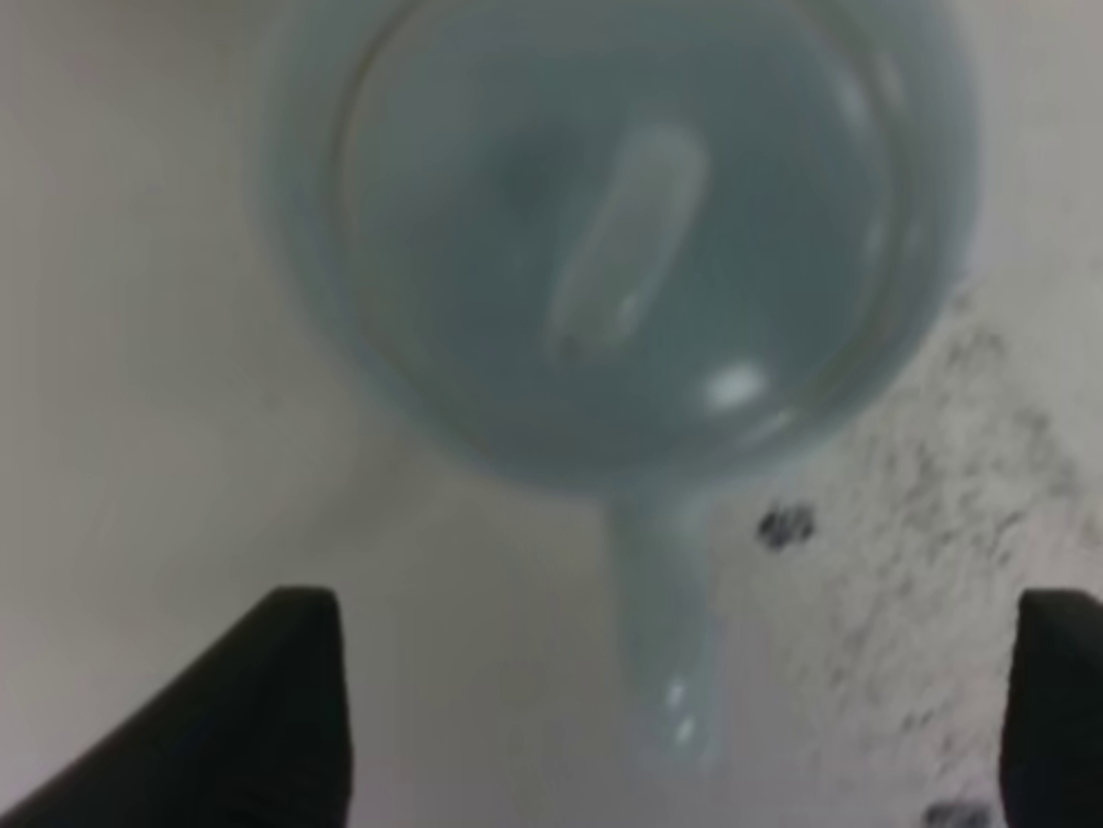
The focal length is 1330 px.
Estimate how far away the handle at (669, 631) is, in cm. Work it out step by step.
True size ≈ 1.4 cm
Endpoints: (619, 637), (709, 627)
Size in the image = √((709 - 619)² + (637 - 627)²) = 91 px
Depth = focal length × true size / size in the image = 1330 × 1.4 / 91 = 20.5 cm
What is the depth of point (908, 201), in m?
0.185
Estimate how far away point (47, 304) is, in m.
0.186
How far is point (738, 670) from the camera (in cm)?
21.0
